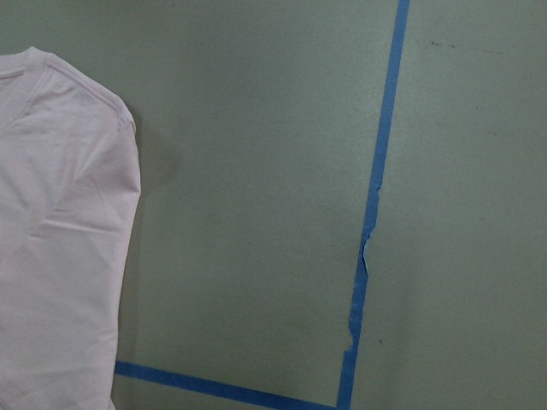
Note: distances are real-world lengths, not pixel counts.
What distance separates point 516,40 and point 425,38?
0.083 metres

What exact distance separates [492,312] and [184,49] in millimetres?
346

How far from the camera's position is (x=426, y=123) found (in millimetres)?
343

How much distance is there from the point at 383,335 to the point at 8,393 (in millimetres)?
288

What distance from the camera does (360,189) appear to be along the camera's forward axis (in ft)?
1.086

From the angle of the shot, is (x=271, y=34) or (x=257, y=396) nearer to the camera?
(x=257, y=396)

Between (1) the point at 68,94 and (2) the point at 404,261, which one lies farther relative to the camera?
(1) the point at 68,94

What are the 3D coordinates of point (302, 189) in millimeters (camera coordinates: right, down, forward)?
(23, -12, 333)

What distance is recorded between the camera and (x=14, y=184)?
34.0cm

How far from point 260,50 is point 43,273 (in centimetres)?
26.8

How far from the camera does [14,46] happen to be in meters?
0.374

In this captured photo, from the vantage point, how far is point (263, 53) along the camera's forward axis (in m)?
0.365

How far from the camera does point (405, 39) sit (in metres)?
0.364

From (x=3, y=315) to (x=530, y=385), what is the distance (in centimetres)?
40.8

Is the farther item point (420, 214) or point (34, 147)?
point (34, 147)

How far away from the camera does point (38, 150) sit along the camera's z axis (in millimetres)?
348

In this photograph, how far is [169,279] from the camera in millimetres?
317

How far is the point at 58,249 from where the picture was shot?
325 mm

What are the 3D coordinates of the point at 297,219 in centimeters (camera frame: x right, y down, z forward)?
(1.9, 1.3, 32.6)

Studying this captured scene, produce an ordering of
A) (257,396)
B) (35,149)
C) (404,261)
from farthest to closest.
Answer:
(35,149)
(404,261)
(257,396)

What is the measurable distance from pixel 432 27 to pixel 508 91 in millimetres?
90

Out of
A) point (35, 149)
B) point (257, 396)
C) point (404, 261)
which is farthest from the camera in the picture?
point (35, 149)

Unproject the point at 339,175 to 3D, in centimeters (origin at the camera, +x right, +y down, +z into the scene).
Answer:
(5.5, -2.4, 33.4)
